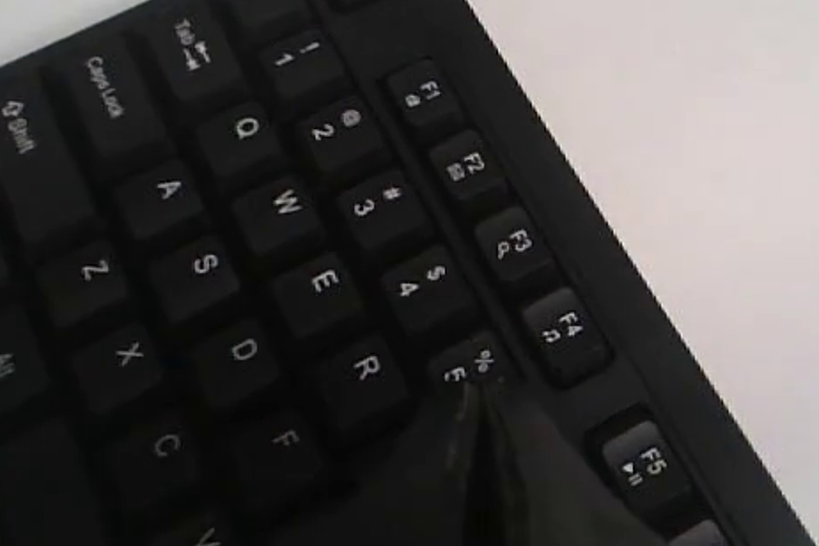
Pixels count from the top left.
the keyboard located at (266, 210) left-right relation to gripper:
left
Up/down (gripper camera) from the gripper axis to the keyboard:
up
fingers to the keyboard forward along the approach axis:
2.7 inches
